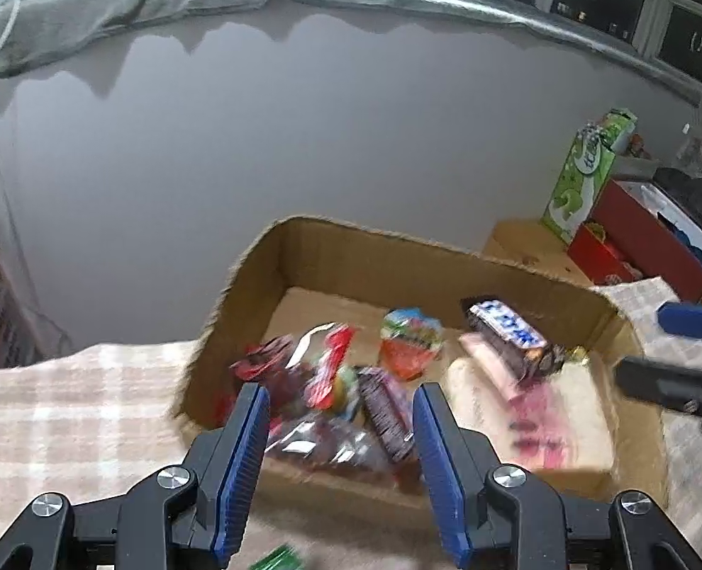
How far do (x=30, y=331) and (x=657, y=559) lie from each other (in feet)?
3.08

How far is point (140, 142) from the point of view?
1.836 ft

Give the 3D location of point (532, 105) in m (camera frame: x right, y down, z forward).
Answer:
(0.345, -0.339, 0.729)

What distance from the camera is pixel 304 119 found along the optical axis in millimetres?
625

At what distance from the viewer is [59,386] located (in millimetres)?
230

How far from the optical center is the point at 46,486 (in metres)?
0.18

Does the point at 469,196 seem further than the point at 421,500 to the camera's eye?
Yes

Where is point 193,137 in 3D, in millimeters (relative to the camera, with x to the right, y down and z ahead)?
(-230, -216, 585)

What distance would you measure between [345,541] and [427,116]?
652 mm

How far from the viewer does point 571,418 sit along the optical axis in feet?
0.74

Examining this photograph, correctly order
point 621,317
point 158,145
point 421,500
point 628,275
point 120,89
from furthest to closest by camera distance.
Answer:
point 628,275 > point 158,145 > point 120,89 > point 621,317 > point 421,500

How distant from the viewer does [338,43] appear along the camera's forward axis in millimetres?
557

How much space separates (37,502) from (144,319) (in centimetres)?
80.0

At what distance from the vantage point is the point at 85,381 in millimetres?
238

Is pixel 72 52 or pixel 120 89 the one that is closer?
pixel 72 52

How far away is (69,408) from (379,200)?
63.7 centimetres

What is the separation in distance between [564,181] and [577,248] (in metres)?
0.16

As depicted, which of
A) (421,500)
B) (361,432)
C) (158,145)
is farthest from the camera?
(158,145)

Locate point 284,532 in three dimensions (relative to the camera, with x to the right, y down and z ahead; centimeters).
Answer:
(-3.4, 12.9, 20.0)

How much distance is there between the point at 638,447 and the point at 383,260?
0.695 ft

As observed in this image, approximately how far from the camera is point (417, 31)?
57.5 cm

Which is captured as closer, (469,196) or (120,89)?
(120,89)

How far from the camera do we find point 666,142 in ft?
3.04
